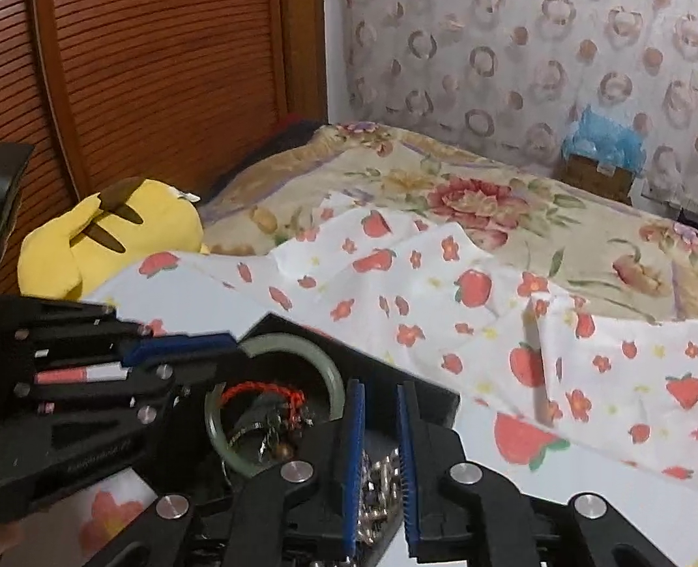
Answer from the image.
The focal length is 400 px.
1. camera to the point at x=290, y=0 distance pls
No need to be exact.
102 cm from the camera.
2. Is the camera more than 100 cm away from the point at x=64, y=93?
No
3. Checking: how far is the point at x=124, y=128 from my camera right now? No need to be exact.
The point at x=124, y=128 sits about 78 cm away.
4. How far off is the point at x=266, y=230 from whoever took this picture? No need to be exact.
Looks like 88 cm.
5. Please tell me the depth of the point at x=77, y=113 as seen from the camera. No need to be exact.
The depth is 66 cm.
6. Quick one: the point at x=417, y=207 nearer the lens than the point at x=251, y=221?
No
